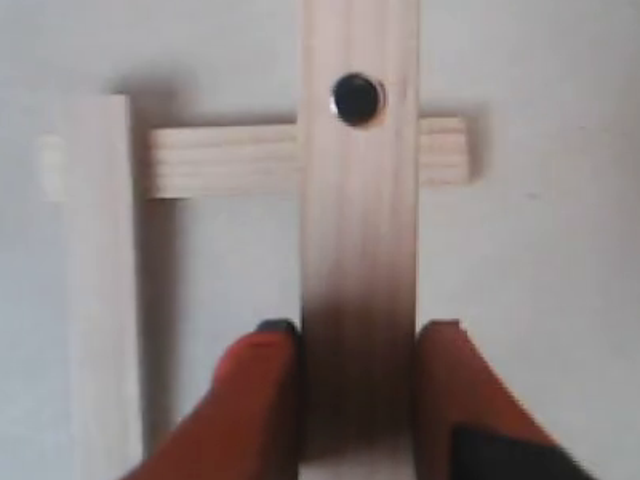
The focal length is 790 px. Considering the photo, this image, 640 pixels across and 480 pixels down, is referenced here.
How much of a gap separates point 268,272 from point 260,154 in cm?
3.0

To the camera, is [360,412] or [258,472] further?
[360,412]

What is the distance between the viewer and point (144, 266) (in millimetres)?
201

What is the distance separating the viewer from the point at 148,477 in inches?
2.93

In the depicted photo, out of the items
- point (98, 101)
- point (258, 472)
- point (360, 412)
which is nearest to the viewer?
point (258, 472)

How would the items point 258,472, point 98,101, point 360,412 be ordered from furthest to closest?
point 98,101
point 360,412
point 258,472

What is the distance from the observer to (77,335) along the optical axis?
0.194 meters

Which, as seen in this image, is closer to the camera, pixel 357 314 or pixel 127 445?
pixel 357 314

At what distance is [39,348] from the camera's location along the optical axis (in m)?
0.207

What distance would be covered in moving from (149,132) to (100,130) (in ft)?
0.038

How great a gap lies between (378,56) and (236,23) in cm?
10.9

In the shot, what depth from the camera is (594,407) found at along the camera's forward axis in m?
0.198

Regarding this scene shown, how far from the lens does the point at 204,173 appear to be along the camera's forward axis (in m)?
0.194

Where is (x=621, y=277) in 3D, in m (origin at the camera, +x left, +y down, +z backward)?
(-0.076, 0.009, -0.197)

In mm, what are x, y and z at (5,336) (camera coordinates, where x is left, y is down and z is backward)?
(80, 24, -208)

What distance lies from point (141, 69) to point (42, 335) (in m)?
0.072

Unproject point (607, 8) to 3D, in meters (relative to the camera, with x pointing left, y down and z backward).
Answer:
(-0.074, -0.059, -0.196)

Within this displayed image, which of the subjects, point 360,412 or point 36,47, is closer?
point 360,412

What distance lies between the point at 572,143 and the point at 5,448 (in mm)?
162

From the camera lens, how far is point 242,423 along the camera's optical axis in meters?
0.085

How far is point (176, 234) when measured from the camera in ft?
0.660

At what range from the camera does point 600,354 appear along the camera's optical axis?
19.8cm
